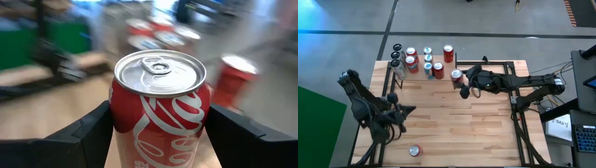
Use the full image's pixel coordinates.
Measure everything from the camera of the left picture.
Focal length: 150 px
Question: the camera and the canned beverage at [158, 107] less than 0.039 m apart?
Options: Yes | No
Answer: No

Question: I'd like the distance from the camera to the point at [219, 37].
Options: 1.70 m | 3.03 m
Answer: 3.03 m

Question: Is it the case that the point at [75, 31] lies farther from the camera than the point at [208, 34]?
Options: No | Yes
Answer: No

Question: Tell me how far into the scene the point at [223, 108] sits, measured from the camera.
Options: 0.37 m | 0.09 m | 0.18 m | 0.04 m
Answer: 0.09 m

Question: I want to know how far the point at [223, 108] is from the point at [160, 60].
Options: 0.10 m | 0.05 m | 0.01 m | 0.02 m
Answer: 0.05 m

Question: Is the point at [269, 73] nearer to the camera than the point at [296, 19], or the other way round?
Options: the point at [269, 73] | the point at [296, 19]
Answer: the point at [269, 73]

